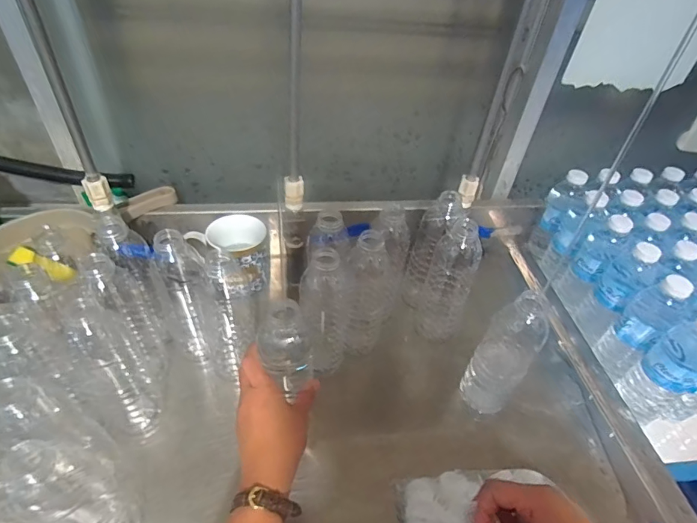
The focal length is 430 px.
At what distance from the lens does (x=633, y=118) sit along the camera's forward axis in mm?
715

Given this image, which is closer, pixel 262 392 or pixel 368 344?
pixel 262 392

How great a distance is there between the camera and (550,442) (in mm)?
550

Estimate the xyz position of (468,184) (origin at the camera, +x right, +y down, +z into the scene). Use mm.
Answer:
(171, -110, 609)

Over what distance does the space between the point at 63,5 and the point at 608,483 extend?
2.985ft

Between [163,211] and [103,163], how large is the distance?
0.136m

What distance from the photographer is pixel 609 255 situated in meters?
0.670

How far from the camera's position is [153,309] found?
1.831 feet

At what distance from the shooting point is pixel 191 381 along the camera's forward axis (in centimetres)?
61.3

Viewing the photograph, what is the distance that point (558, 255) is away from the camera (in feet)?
2.388

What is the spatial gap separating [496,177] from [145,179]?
0.601 metres

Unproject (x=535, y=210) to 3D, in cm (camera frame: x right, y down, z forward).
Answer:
(32.6, -8.9, 74.5)

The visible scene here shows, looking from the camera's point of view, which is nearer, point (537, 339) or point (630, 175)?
point (537, 339)

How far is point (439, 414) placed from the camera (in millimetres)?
569

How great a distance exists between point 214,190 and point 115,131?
0.171 meters

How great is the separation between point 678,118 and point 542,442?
0.579 meters

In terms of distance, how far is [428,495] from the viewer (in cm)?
47.3

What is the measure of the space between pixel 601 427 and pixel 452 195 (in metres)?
0.366

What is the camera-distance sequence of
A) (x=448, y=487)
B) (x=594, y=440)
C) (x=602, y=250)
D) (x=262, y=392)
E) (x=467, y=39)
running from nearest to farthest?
(x=262, y=392)
(x=448, y=487)
(x=594, y=440)
(x=602, y=250)
(x=467, y=39)

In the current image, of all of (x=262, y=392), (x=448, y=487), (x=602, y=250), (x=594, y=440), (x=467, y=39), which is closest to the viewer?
(x=262, y=392)

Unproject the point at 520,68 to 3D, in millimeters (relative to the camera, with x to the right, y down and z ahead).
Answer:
(262, -294, 652)

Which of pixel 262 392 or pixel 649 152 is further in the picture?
pixel 649 152

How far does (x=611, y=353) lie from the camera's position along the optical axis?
0.622m
